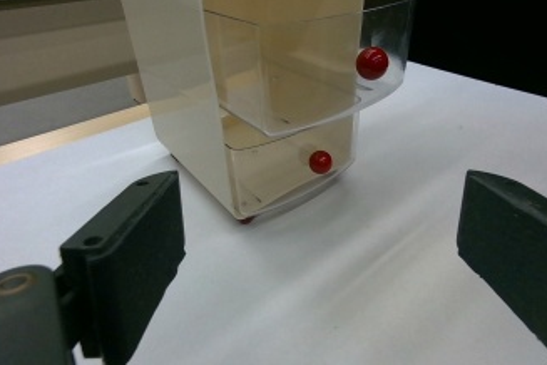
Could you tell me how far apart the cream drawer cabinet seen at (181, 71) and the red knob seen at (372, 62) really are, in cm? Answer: Somewhere around 12.9cm.
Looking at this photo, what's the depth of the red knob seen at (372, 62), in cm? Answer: It's 19.2cm away.
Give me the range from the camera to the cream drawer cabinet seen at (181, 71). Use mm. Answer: About 245mm.
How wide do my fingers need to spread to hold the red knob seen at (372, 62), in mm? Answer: Just about 17mm.
